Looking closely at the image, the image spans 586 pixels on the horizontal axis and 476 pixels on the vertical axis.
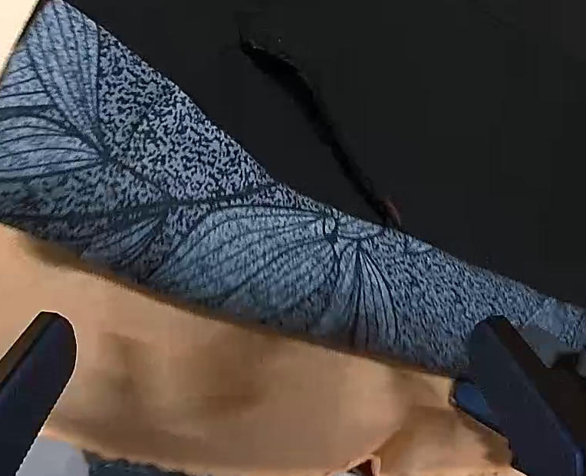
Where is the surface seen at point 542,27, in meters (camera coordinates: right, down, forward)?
(0.157, -0.124, 0.243)

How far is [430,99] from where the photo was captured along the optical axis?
0.18 m

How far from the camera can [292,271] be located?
5.64 inches

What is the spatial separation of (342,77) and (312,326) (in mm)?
87

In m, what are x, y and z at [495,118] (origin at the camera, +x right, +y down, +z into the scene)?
(0.095, -0.053, 0.203)

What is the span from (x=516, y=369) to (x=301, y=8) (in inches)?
5.30

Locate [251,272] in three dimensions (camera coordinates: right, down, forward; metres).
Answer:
(-0.012, 0.010, 0.137)

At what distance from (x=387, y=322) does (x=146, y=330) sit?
8.8 cm

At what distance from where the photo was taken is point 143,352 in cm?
17.1

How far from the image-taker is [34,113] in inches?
4.14

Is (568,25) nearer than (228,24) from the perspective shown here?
No

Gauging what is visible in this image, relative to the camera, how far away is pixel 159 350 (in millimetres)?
173

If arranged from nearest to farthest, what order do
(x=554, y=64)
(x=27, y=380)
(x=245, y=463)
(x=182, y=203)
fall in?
(x=27, y=380) → (x=182, y=203) → (x=245, y=463) → (x=554, y=64)

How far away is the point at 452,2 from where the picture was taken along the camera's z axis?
20.2 centimetres

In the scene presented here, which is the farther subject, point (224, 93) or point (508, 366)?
point (224, 93)

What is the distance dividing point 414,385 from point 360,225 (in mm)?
96

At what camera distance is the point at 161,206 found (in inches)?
4.88

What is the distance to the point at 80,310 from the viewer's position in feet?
0.52

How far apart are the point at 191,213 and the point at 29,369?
0.199 feet

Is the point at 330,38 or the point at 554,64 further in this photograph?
the point at 554,64

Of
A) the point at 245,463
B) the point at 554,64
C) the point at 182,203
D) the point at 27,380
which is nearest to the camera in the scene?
the point at 27,380

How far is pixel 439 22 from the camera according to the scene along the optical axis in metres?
0.19

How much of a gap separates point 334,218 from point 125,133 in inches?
2.79
